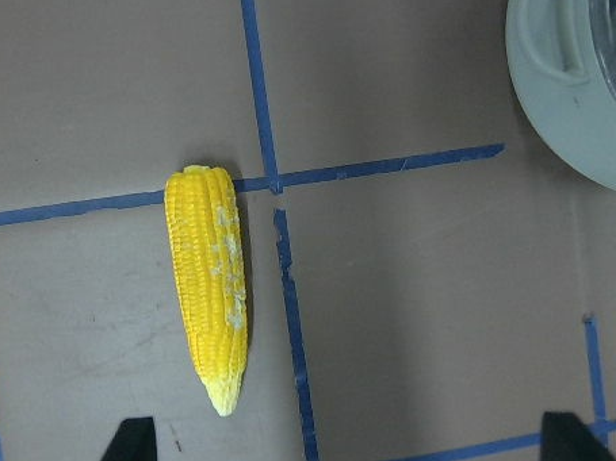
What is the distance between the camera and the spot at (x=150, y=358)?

488 mm

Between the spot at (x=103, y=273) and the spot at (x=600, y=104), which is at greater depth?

the spot at (x=103, y=273)

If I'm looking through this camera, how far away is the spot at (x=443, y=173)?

492 mm

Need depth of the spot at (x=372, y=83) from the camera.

480 mm

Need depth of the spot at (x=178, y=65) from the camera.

466 mm

